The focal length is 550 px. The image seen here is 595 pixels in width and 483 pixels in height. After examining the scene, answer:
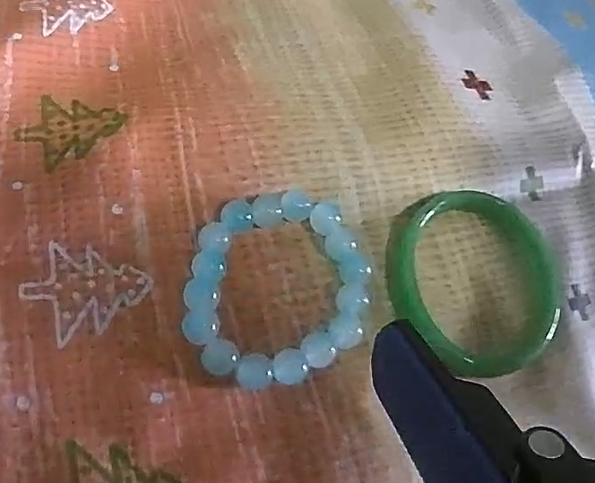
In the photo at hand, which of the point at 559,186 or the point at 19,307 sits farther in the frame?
the point at 559,186

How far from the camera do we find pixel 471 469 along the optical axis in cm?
7.9

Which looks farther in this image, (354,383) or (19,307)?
(354,383)

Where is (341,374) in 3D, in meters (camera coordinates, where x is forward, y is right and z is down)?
(0.173, 0.015, 0.042)

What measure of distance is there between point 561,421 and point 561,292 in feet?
0.174

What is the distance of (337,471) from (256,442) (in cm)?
2.7

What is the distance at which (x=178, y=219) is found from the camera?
0.183 meters

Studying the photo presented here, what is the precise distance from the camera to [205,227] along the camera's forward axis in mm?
184

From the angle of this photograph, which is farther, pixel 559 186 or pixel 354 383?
pixel 559 186

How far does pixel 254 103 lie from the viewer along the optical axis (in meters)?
0.216

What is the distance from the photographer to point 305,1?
25.9 cm

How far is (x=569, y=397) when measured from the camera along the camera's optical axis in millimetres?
191

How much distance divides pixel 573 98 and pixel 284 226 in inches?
7.77

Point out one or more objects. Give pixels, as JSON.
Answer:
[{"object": "green bangle", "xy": [477, 283]}, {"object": "light blue beaded bracelet", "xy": [277, 289]}]

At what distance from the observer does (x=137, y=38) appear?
0.218 m

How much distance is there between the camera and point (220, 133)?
8.05 inches

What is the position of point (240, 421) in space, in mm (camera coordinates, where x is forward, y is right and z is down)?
(157, -15, 53)

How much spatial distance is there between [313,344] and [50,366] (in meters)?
0.080
